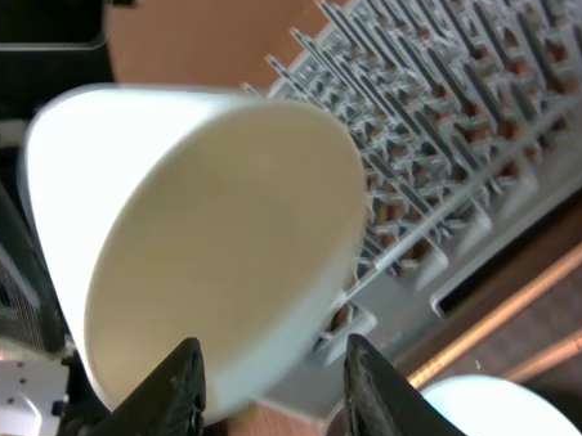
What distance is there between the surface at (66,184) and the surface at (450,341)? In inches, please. 12.5 in.
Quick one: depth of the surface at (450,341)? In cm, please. 33.3 cm.
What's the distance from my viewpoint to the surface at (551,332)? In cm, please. 29.7 cm.
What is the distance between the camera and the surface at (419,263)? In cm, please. 31.6 cm.
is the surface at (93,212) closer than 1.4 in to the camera No.
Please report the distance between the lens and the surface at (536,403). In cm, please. 24.5 cm.
